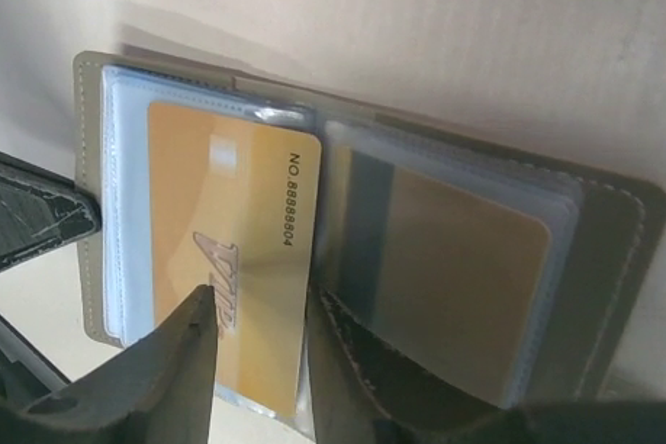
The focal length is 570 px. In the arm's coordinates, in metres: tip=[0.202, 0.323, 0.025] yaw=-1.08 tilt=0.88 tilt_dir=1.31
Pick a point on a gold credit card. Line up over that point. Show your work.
Gold credit card: pixel (229, 237)
Spot straight below the gripper: (275, 289)
Offset right in the picture ≈ -0.015 m
Offset up in the picture ≈ 0.012 m
Picture right, in the arm's axes = (cos(yaw), sin(yaw)) = (cos(-1.08), sin(-1.08)) = (0.471, -0.882)
Picture up, in the arm's axes = (-sin(yaw), cos(yaw)) = (0.882, 0.471)
Move = offset right × picture right + offset up × picture up = -0.015 × (0.471, -0.882) + 0.012 × (0.882, 0.471) = (0.004, 0.019) m
Target = tip + move = (0.202, 0.323) + (0.004, 0.019) = (0.206, 0.342) m
Distance to move = √(0.004² + 0.019²) = 0.019 m
Lined up to begin with (within 0.02 m)? 0.019 < 0.02, so yes
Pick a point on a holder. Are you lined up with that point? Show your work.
Holder: pixel (614, 251)
Spot straight below the gripper: (275, 289)
Offset right in the picture ≈ 0.074 m
Offset up in the picture ≈ 0.026 m
Picture right, in the arm's axes = (cos(yaw), sin(yaw)) = (cos(-1.08), sin(-1.08)) = (0.471, -0.882)
Picture up, in the arm's axes = (-sin(yaw), cos(yaw)) = (0.882, 0.471)
Move = offset right × picture right + offset up × picture up = 0.074 × (0.471, -0.882) + 0.026 × (0.882, 0.471) = (0.058, -0.053) m
Target = tip + move = (0.202, 0.323) + (0.058, -0.053) = (0.260, 0.270) m
Distance to move = √(0.058² + (-0.053)²) = 0.079 m
Lined up (within 0.02 m)? 0.079 ≥ 0.02, so no
